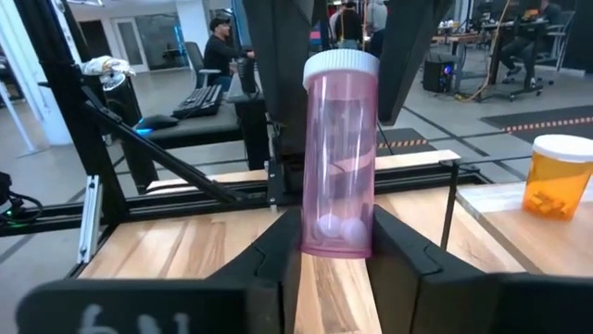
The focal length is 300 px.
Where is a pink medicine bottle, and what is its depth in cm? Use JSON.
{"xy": [338, 159], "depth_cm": 9.1}
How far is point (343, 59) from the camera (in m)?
0.095
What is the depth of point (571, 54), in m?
4.257
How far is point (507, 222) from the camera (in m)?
0.268
